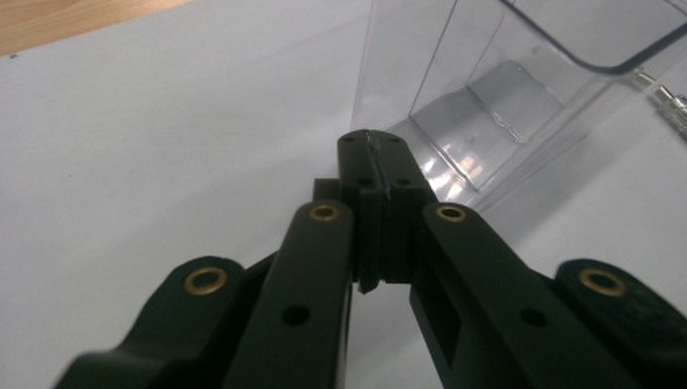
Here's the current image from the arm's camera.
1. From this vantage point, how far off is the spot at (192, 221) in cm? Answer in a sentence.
It's roughly 14.2 centimetres from the lens.
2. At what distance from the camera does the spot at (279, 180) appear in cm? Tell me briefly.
Roughly 15.4 centimetres from the viewpoint.
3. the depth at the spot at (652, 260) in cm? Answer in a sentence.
The depth is 15.5 centimetres.
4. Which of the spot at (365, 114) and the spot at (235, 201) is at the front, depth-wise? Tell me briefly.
Looks like the spot at (235, 201).
